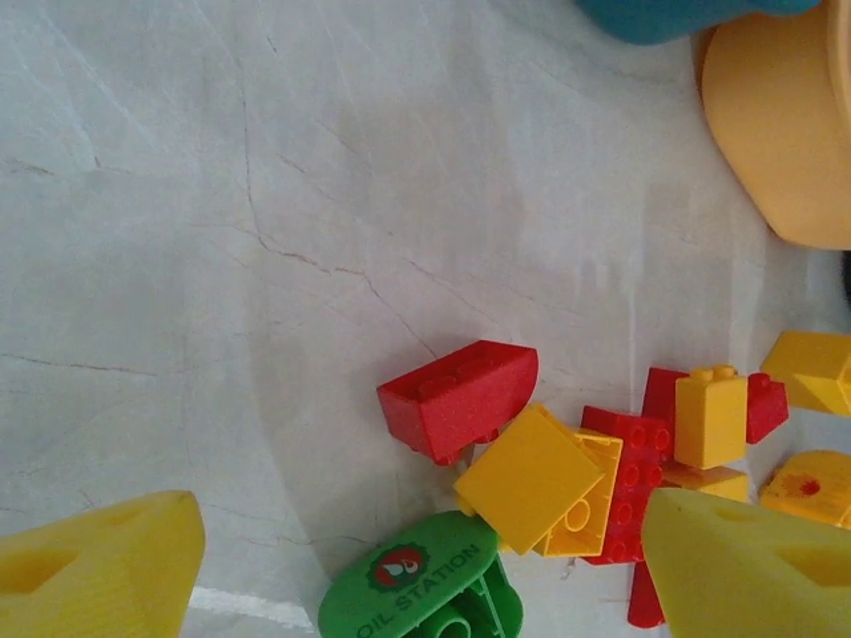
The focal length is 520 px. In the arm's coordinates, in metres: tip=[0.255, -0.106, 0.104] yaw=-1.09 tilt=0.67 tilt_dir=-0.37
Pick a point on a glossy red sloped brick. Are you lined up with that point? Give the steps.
Glossy red sloped brick: pixel (459, 399)
Where the gripper would land if it went straight down: (281, 424)
Offset right in the image ≈ 0.046 m
Offset up in the image ≈ 0.009 m
Image right, in the arm's axes = (cos(yaw), sin(yaw)) = (cos(-1.09), sin(-1.09)) = (0.462, -0.887)
Image up, in the arm's axes = (-sin(yaw), cos(yaw)) = (0.887, 0.462)
Move = offset right × image right + offset up × image up = 0.046 × (0.462, -0.887) + 0.009 × (0.887, 0.462) = (0.029, -0.037) m
Goal = tip + move = (0.255, -0.106) + (0.029, -0.037) = (0.284, -0.143) m
Length of the move = √(0.029² + (-0.037)²) = 0.047 m
Lined up (within 0.02 m)? 0.047 ≥ 0.02, so no
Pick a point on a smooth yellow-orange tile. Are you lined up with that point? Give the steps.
Smooth yellow-orange tile: pixel (529, 476)
Where the gripper would land if it went straight down: (281, 424)
Offset right in the image ≈ 0.068 m
Offset up in the image ≈ -0.017 m
Image right, in the arm's axes = (cos(yaw), sin(yaw)) = (cos(-1.09), sin(-1.09)) = (0.462, -0.887)
Image up, in the arm's axes = (-sin(yaw), cos(yaw)) = (0.887, 0.462)
Move = offset right × image right + offset up × image up = 0.068 × (0.462, -0.887) + (-0.017) × (0.887, 0.462) = (0.016, -0.068) m
Goal = tip + move = (0.255, -0.106) + (0.016, -0.068) = (0.271, -0.174) m
Length of the move = √(0.016² + (-0.068)²) = 0.070 m
Lined up (within 0.02 m)? 0.070 ≥ 0.02, so no
